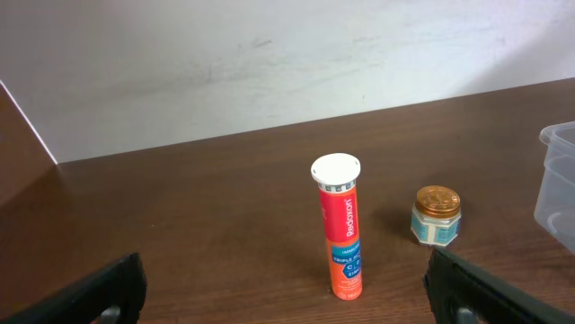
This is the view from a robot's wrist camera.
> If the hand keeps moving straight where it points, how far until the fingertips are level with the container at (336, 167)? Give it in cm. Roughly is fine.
11 cm
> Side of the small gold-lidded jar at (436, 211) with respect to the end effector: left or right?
right
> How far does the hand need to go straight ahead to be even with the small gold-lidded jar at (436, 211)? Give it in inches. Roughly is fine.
6 in
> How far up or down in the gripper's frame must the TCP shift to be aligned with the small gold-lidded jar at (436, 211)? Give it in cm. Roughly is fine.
down: 9 cm
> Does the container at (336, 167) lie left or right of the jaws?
right
